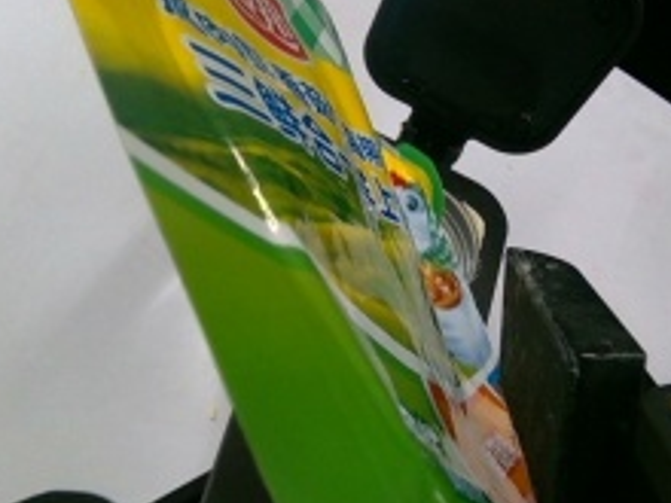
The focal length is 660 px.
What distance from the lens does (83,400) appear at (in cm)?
24.3

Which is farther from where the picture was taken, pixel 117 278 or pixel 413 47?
pixel 117 278

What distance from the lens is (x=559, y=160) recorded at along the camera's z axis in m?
0.39

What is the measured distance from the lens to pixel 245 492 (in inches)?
2.60

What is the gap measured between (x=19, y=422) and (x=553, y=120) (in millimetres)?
212

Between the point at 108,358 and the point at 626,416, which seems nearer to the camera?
the point at 626,416

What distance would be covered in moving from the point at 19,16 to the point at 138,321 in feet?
0.55

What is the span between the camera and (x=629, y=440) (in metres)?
0.07

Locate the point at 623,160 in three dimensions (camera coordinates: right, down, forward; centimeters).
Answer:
(18.0, -5.7, 40.5)

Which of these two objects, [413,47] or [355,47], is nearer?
[413,47]

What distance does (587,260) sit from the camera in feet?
1.16

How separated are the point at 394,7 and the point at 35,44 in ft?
0.63

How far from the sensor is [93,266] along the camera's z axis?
27.1cm

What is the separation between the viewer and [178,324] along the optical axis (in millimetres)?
269

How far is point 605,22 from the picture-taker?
19.6 cm

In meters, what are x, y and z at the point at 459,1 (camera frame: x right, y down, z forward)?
(0.038, -0.077, 0.206)

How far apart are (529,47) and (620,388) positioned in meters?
0.16

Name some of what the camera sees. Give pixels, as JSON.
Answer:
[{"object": "pouch", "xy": [318, 388]}]
